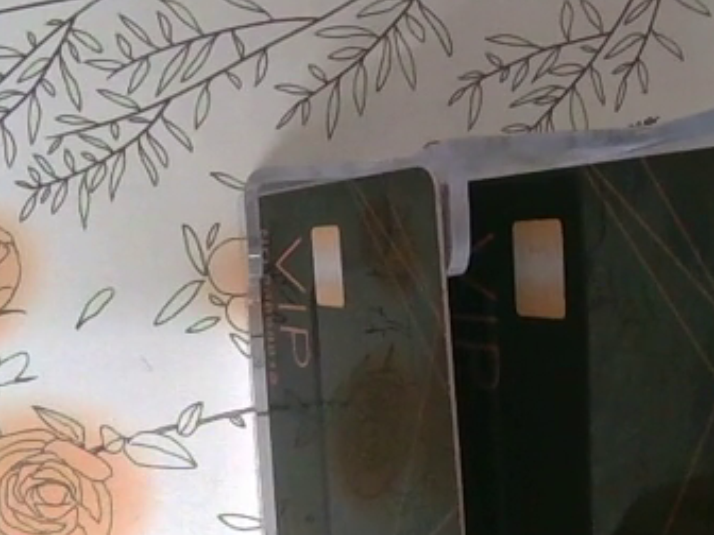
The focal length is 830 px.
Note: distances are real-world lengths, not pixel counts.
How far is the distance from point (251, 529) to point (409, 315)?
0.183 feet

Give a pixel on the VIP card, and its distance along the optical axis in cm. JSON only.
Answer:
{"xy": [355, 406], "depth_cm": 11.8}

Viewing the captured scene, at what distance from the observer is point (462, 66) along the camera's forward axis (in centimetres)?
13.8

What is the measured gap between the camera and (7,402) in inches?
5.58

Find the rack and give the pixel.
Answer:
(632, 134)

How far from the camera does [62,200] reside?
5.52 inches

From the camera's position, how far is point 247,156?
14.0 cm

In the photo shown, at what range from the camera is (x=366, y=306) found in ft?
0.386

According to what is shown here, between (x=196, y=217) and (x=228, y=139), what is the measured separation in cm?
1.4

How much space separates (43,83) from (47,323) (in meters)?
0.039

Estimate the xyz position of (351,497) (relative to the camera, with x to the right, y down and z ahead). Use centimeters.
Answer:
(-0.1, 3.3, 12.0)

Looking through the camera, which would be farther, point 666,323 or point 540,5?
point 540,5

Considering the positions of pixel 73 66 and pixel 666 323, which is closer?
pixel 666 323

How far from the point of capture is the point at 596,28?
138 mm

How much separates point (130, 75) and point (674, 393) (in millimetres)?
102

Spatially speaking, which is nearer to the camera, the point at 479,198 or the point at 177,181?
the point at 479,198

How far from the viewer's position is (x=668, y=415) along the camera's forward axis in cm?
7.6

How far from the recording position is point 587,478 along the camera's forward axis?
8.6 centimetres

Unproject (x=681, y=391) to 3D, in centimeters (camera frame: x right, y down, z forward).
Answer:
(3.0, 1.2, 7.5)
